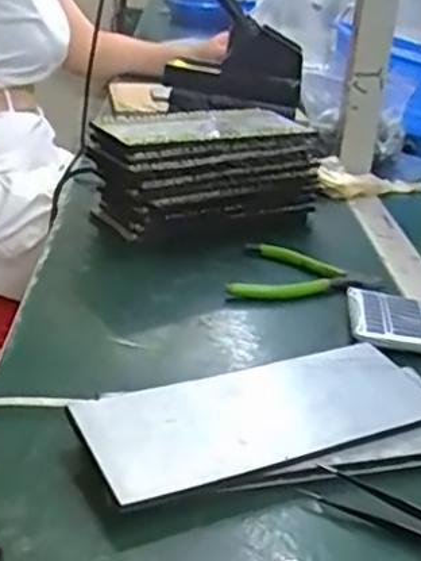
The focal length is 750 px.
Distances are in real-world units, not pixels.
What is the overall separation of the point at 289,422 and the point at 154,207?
30.1cm

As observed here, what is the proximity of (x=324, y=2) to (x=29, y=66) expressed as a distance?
653mm

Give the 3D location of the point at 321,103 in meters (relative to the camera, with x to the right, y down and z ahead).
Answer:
(0.137, -0.215, 0.938)

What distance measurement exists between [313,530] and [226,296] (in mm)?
254

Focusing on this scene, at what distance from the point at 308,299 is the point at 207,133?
0.195 m

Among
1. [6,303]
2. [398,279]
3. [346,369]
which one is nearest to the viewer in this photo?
[346,369]

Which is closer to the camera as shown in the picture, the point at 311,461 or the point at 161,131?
the point at 311,461

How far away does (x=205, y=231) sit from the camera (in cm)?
67.6

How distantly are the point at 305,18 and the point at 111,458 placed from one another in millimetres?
1234

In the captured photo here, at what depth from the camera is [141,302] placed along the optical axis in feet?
1.913

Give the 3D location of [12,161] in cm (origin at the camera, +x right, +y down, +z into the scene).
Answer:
(-29.6, -17.6, 117.7)

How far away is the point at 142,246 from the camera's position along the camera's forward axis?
659 mm

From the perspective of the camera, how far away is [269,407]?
40.9cm

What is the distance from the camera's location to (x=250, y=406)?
0.409m

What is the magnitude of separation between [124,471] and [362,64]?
64.2cm

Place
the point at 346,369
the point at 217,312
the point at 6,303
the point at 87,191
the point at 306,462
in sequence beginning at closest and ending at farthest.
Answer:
the point at 306,462 < the point at 346,369 < the point at 217,312 < the point at 87,191 < the point at 6,303

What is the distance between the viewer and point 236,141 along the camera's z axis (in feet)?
2.263

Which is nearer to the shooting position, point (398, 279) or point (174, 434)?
point (174, 434)

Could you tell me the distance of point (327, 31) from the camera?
4.813ft

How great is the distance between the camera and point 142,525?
34.9cm

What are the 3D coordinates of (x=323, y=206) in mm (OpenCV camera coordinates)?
(118, -77, 792)

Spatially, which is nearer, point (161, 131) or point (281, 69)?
point (161, 131)

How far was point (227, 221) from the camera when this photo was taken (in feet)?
2.287
